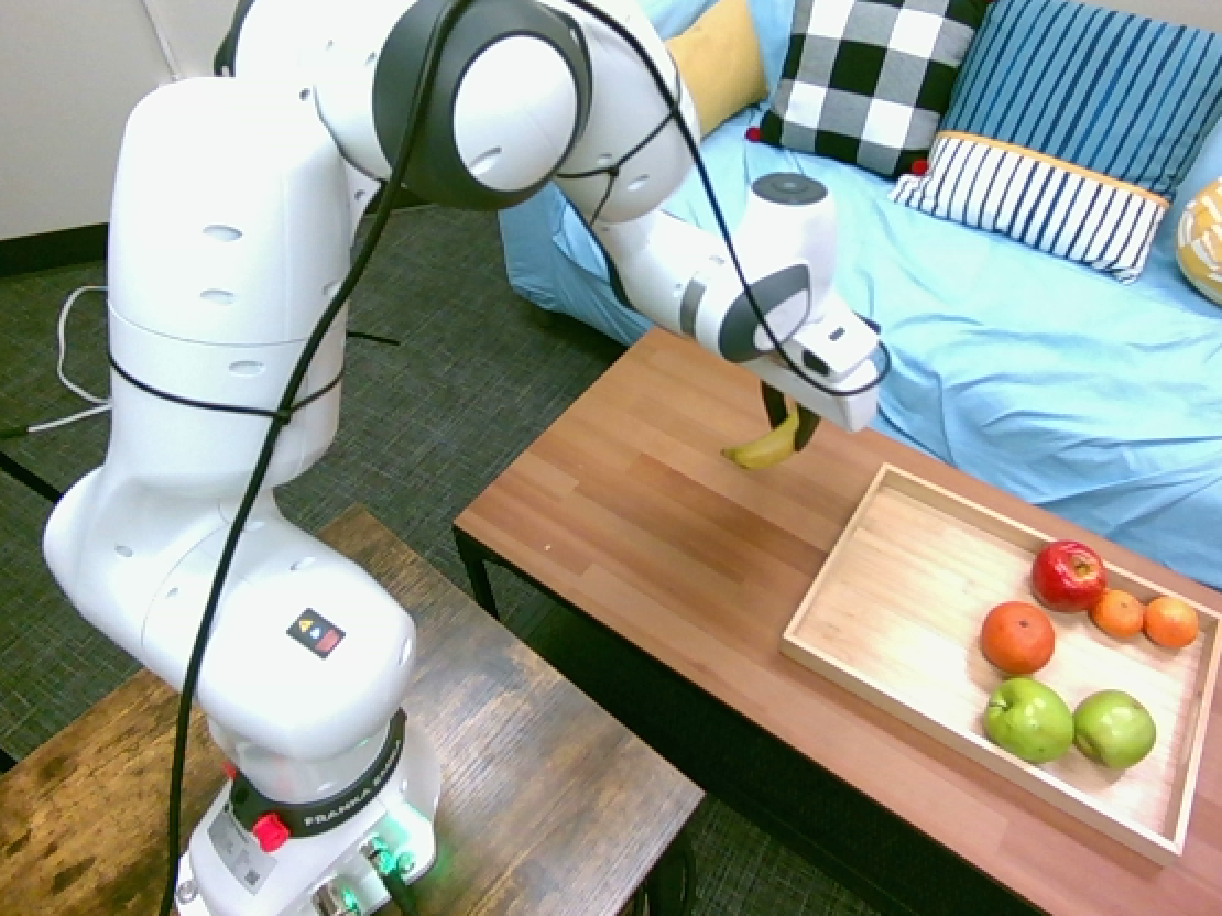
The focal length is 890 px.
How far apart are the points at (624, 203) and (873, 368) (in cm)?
39.7
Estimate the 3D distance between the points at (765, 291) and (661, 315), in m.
0.105
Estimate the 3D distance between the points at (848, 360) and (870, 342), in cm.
3.3
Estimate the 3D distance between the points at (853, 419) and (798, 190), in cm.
24.2
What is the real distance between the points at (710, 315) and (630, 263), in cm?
8.6
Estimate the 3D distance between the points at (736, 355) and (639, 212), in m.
0.225
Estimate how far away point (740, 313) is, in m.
0.753
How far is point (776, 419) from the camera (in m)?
1.026
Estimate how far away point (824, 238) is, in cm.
79.4
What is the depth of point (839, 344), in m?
0.857
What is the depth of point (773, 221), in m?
0.771
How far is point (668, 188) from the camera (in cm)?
57.3
